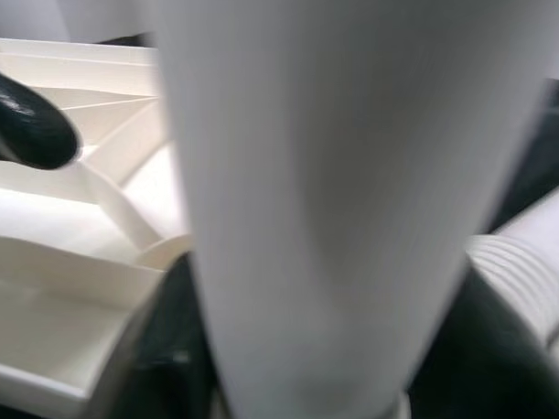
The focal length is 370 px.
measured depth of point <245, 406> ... 2.4 in
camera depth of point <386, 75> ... 1.7 in
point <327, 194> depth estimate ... 2.0 in
